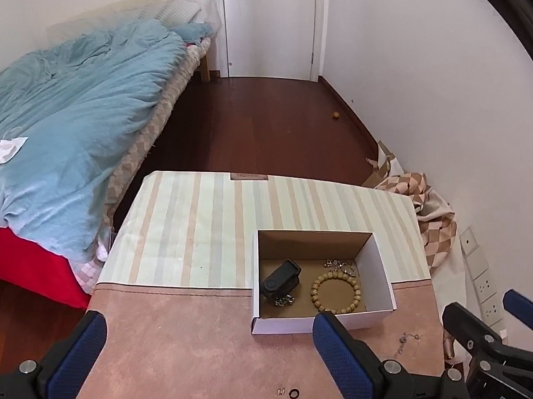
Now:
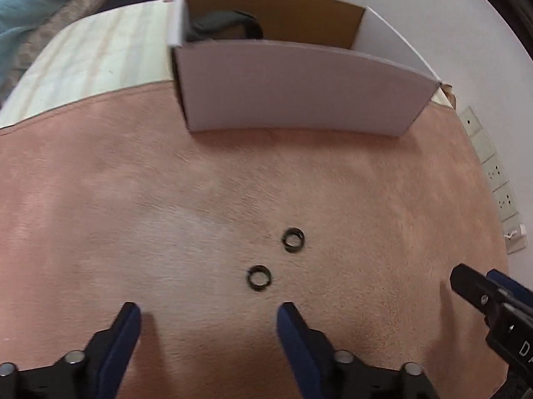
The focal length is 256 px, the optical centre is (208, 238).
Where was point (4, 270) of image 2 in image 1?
[137, 390]
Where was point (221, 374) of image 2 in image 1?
out of view
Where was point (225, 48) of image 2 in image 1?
[278, 320]
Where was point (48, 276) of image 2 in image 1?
out of view
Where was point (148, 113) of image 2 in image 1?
[229, 315]
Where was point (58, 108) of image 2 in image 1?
[165, 289]
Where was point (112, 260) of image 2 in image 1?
[209, 396]
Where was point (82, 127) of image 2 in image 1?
[187, 314]
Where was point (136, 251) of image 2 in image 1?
[222, 394]
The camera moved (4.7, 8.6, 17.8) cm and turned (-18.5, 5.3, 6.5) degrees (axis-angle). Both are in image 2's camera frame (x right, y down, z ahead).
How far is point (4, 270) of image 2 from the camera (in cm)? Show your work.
Match in image 1: (137, 390)
Lens distortion: too large to triangulate
Depth by eye ≈ 14.3 cm
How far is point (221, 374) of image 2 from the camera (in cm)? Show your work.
Match in image 1: out of view, so can't triangulate
Depth by eye ≈ 12.0 cm
